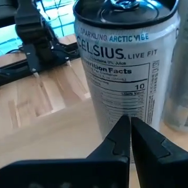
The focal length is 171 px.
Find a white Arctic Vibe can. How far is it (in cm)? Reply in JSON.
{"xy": [125, 61], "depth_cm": 8.0}
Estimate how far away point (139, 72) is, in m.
0.09
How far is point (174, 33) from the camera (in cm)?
8.2
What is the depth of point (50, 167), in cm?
3.5
